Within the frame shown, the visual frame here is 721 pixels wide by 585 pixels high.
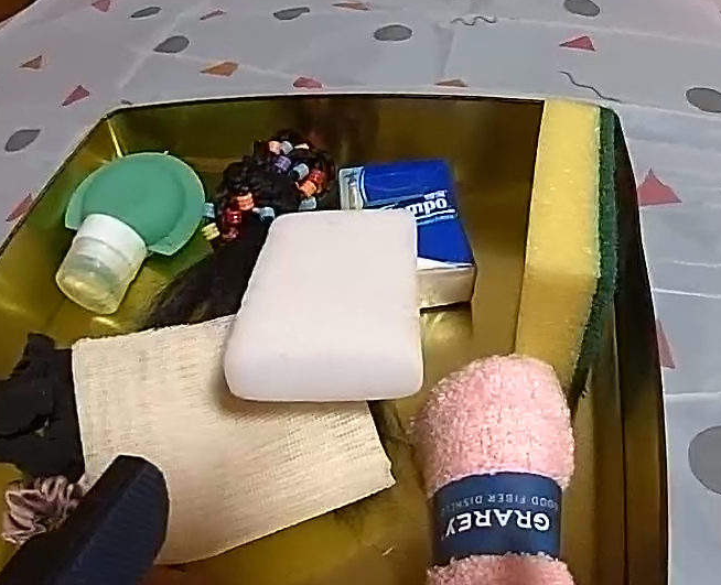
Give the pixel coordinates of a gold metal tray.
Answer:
(628, 374)

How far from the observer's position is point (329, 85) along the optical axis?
0.424 m

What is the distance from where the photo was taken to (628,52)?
42.4cm

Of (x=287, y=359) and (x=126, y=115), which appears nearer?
(x=287, y=359)

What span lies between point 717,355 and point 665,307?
0.032 m

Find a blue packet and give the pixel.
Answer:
(420,202)

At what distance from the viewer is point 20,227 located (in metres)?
0.297

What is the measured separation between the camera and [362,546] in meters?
0.226

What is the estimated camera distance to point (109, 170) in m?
0.331

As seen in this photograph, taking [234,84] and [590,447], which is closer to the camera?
[590,447]

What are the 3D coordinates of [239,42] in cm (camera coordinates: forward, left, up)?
(48.2, 9.5, 18.6)

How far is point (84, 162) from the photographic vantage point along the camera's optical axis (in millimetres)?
340

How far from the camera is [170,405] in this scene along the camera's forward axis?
0.234 m

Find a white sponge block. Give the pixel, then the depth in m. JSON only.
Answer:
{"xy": [333, 307], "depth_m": 0.206}

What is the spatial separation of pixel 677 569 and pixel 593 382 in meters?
0.082

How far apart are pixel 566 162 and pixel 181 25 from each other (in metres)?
0.401

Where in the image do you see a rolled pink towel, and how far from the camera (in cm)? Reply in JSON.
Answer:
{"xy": [509, 573], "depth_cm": 17.1}

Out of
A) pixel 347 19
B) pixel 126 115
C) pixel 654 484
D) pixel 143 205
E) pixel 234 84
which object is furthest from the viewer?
pixel 347 19

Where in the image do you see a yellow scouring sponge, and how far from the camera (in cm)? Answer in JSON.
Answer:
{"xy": [563, 230], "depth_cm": 21.6}

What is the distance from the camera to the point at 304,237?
0.246 m

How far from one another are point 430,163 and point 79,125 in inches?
10.65

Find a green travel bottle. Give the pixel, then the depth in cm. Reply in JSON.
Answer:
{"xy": [121, 218], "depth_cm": 31.1}

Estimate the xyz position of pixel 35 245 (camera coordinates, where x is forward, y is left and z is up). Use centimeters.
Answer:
(30.8, 16.1, 2.1)
